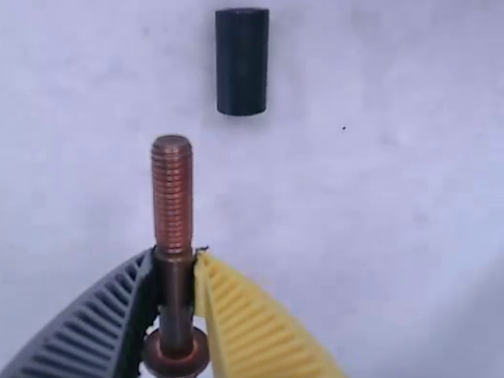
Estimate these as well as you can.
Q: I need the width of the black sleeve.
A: 1.8 centimetres
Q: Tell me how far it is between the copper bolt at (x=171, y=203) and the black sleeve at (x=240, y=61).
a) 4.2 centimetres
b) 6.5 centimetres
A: b
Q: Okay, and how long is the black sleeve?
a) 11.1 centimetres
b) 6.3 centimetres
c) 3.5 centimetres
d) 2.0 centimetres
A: c
